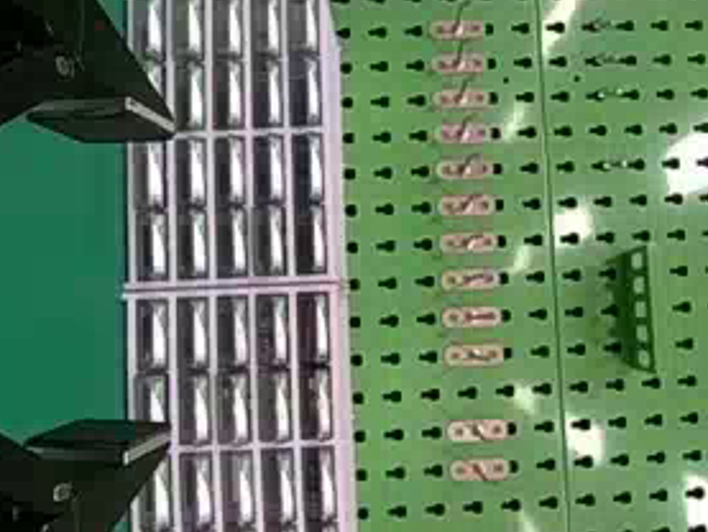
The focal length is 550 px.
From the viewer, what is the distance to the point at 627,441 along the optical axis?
68.6 cm

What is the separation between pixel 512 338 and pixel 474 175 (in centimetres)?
22.6

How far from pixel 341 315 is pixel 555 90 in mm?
434

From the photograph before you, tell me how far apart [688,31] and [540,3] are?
0.213 meters

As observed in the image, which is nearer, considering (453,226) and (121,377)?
(121,377)

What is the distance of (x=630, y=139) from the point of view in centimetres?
72.5

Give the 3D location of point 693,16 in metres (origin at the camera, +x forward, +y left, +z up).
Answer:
(0.734, -0.478, 0.353)

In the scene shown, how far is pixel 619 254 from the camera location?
2.333ft

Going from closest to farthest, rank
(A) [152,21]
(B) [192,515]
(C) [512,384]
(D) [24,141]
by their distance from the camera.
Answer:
(D) [24,141], (B) [192,515], (A) [152,21], (C) [512,384]

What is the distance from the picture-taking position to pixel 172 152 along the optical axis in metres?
0.613

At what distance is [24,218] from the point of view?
1.542 feet

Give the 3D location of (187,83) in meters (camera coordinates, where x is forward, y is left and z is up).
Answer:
(0.622, 0.177, 0.197)

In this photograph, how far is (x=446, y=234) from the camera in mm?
734

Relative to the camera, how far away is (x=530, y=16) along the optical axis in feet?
2.470

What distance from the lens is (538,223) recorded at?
2.377 ft

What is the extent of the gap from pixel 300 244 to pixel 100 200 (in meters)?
0.199

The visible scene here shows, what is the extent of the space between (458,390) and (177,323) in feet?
1.166

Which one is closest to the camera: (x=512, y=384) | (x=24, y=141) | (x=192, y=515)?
(x=24, y=141)

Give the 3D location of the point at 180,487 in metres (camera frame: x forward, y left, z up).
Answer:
(0.574, 0.175, -0.225)

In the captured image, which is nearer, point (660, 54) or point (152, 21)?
point (152, 21)

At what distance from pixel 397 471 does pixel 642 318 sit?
37.6cm

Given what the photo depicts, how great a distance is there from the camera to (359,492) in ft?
2.328

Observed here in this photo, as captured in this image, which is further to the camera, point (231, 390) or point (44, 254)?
point (231, 390)
